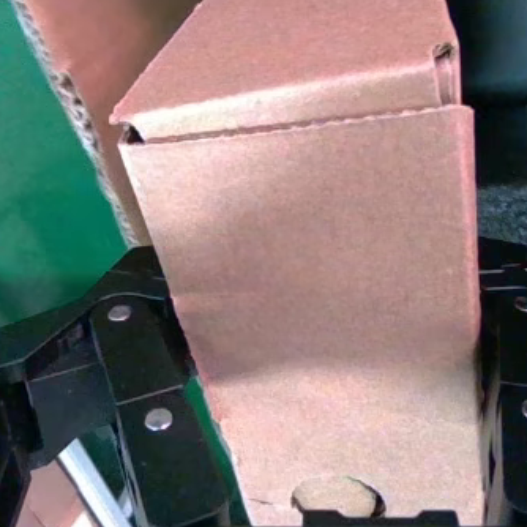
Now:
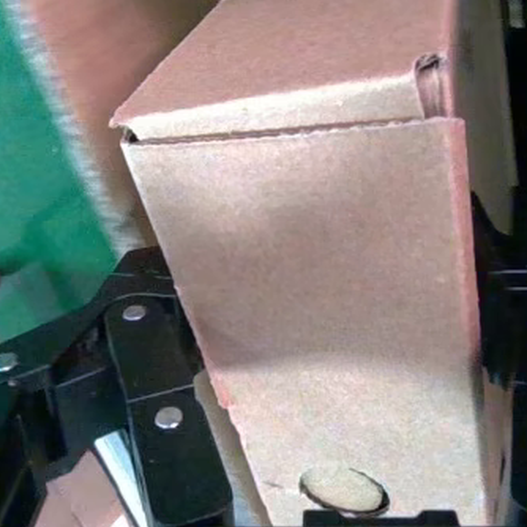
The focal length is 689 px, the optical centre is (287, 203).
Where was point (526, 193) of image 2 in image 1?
hidden
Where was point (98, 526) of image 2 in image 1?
[60, 524]
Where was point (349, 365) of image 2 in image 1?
moved
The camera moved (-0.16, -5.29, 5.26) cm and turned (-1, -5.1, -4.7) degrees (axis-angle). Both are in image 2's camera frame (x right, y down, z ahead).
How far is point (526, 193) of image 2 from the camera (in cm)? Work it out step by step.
In image 1: hidden, so can't triangulate
Depth ~ 38.1 cm
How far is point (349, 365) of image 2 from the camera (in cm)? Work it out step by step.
In image 1: it moved, so can't triangulate
Depth ~ 12.9 cm
